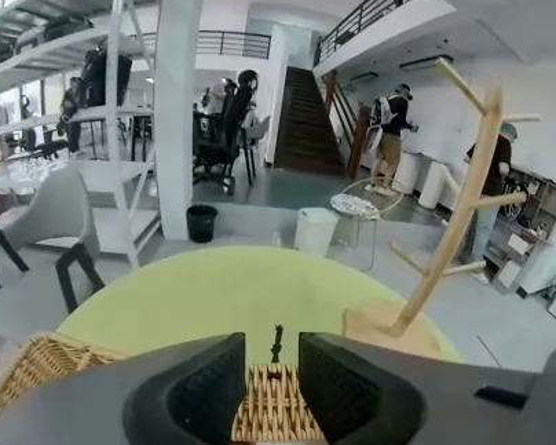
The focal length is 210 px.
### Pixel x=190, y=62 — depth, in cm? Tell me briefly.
The distance from the camera to pixel x=190, y=62 is 118.1 cm.

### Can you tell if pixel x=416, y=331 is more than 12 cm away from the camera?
Yes.

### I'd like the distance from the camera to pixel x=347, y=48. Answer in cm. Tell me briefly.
The depth of pixel x=347, y=48 is 357.3 cm.

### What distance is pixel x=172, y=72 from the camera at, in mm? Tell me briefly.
Pixel x=172, y=72 appears at a camera distance of 1112 mm.

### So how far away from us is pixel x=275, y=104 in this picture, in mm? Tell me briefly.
In camera coordinates, pixel x=275, y=104 has a depth of 3009 mm.

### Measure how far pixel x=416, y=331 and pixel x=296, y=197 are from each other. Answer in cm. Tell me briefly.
The distance separating pixel x=416, y=331 and pixel x=296, y=197 is roughly 193.9 cm.

